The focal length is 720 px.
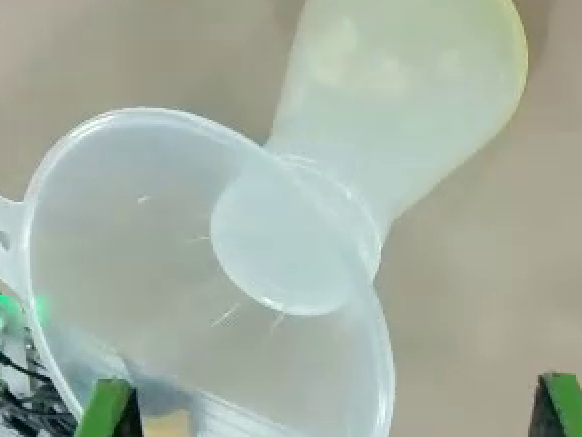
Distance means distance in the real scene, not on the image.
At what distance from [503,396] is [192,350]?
1.028ft

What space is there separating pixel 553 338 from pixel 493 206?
0.296 feet

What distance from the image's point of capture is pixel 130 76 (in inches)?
15.35

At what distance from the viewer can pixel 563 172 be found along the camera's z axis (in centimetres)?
32.9

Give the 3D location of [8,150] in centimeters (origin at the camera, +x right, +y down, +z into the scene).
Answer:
(-18.9, -4.5, 45.9)

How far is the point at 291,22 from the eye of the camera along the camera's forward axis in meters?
0.339

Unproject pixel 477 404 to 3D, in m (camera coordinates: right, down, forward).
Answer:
(0.116, 0.116, 0.430)

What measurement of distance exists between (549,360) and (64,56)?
330 mm

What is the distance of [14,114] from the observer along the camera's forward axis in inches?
17.28

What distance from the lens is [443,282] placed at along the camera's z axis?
390 mm

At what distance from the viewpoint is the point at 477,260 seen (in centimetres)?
37.4

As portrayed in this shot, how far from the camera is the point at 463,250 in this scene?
37.4cm

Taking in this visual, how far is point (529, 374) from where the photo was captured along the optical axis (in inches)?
15.85

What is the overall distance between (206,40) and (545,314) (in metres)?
0.232

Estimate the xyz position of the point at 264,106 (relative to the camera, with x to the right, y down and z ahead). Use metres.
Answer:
(-0.014, -0.058, 0.371)

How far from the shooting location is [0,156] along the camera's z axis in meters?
0.465
